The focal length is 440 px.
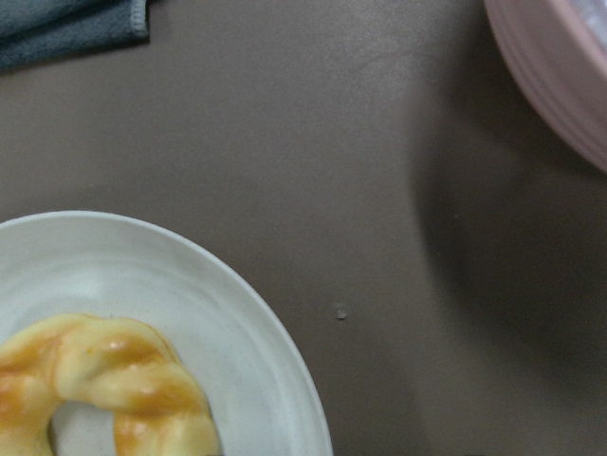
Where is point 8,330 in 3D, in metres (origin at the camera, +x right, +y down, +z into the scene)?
(-0.130, 0.045, 0.191)

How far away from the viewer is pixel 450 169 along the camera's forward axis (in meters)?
0.179

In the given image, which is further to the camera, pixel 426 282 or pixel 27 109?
pixel 27 109

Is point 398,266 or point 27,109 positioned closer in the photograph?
point 398,266

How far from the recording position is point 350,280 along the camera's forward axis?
18.1 centimetres

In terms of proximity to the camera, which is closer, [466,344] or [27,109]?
[466,344]

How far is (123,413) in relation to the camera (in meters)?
0.161

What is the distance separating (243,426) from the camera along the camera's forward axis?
177mm

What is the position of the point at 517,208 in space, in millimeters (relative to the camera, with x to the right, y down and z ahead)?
(85, -7, 176)

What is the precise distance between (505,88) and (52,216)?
188mm

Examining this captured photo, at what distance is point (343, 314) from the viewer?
181 mm

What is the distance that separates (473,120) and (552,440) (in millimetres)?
129

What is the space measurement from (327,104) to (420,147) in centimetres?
4.3

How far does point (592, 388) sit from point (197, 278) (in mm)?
159

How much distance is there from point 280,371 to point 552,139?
5.60 inches

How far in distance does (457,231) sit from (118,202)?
0.147 m

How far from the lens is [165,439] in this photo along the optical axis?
0.515 feet

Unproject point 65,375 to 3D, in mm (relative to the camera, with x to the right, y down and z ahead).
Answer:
(-88, 55, 162)

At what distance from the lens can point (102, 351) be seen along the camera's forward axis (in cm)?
16.3

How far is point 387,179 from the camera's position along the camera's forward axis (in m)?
0.182

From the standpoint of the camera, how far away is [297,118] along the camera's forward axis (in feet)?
0.618
